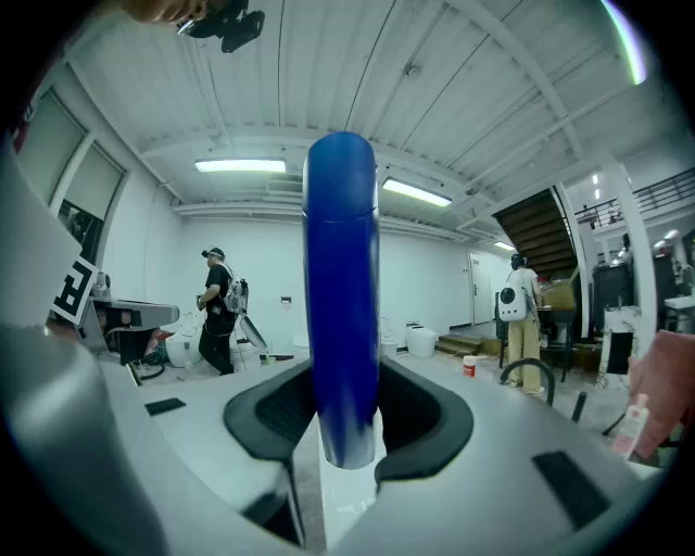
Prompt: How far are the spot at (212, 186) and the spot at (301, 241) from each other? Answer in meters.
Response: ~1.946 m

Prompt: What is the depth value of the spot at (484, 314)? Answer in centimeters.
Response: ~394.8 cm

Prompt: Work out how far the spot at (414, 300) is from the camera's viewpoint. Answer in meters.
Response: ~3.388 m

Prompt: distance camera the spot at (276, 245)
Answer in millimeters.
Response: ~2887 mm

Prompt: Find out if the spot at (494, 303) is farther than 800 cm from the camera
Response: no

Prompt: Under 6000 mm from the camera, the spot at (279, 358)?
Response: yes

